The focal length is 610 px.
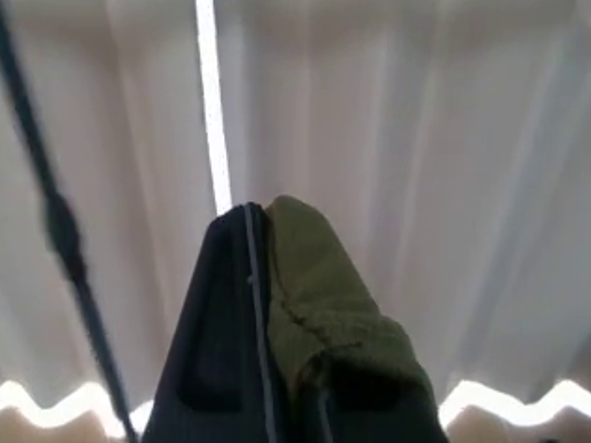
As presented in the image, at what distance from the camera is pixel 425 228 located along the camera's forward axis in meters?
0.937

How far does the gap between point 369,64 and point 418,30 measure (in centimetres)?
6.3

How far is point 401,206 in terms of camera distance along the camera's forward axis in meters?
0.902

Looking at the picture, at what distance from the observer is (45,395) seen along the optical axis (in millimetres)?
1201

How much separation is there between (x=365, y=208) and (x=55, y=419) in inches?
33.90

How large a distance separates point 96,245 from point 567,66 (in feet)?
2.198

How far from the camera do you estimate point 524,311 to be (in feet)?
3.526

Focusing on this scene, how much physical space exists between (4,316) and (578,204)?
0.912 meters

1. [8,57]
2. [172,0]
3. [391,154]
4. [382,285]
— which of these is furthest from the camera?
[382,285]

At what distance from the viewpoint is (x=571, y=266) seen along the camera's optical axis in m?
0.997

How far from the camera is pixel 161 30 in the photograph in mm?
696

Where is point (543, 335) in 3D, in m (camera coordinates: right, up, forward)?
(0.428, -0.200, 1.123)

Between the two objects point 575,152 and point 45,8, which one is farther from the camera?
point 575,152

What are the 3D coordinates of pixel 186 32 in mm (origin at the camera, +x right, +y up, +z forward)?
(-124, 213, 690)

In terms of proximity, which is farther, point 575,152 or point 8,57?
point 575,152

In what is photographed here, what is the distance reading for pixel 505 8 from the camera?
28.25 inches

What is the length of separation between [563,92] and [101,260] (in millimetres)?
676

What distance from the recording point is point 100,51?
731 mm

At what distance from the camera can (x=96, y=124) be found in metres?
0.790

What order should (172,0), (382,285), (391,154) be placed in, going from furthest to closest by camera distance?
(382,285)
(391,154)
(172,0)

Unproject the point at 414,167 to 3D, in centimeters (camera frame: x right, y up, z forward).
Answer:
(15.7, 7.4, 85.9)

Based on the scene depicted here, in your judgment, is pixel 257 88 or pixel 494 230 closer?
pixel 257 88

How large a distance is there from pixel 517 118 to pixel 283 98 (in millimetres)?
287
